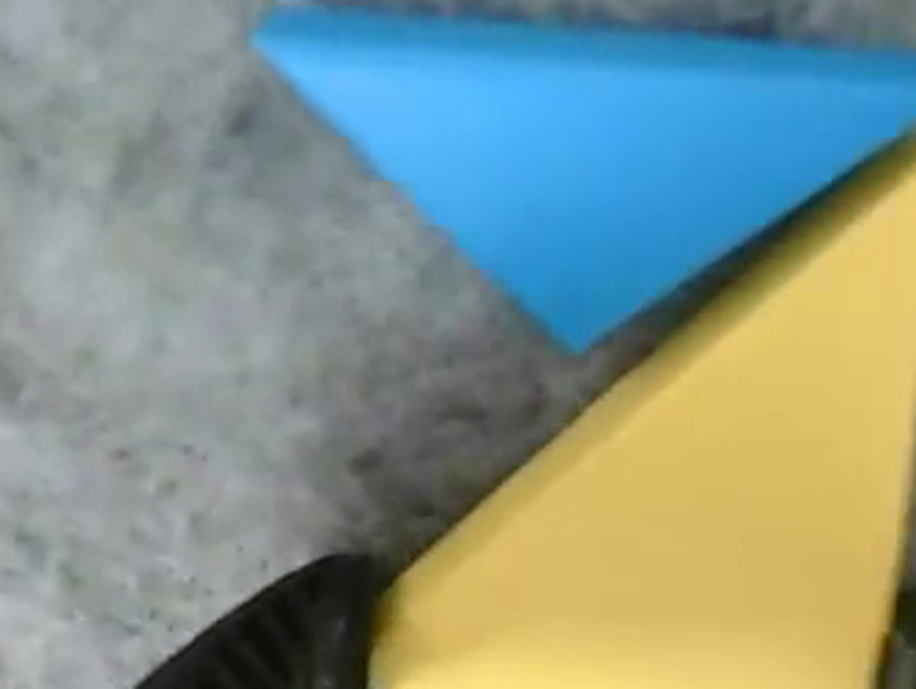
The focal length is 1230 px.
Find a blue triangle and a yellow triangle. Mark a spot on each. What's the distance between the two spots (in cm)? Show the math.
Blue triangle: at (596, 166), depth ≈ 9.1 cm
Yellow triangle: at (640, 635), depth ≈ 11.3 cm
Difference in the image plane ≈ 3.9 cm
Depth difference = 11.3 - 9.1 = 2.2 cm
Straight-line distance = √(difference in the image plane² + depth difference²) = √(3.9² + 2.2²) = 4.5 cm
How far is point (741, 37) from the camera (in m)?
0.092
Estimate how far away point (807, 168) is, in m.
0.090
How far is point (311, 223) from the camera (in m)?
0.101
